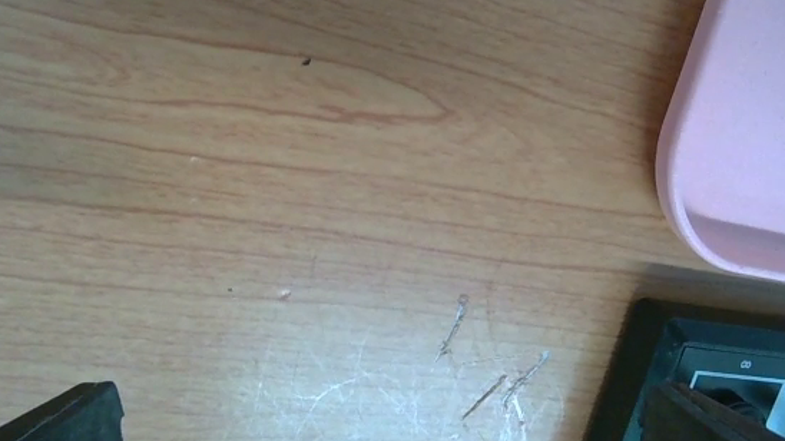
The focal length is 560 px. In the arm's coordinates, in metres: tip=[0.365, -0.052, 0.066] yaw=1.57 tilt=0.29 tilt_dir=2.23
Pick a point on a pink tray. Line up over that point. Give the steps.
Pink tray: at (749, 141)
Going straight down, the gripper lands at: (334, 297)
Gap right in the picture ≈ 0.118 m
Gap up in the picture ≈ 0.038 m
Picture right, in the arm's axes = (cos(yaw), sin(yaw)) = (cos(1.57), sin(1.57)) = (0.001, 1.000)
Picture up, in the arm's axes = (-sin(yaw), cos(yaw)) = (-1.000, 0.001)
Move = gap right × picture right + gap up × picture up = 0.118 × (0.001, 1.000) + 0.038 × (-1.000, 0.001) = (-0.038, 0.118) m
Target = tip + move = (0.365, -0.052) + (-0.038, 0.118) = (0.327, 0.066) m
Distance to move = √((-0.038)² + 0.118²) = 0.124 m
Lined up to begin with (within 0.02 m)? 0.124 ≥ 0.02, so no
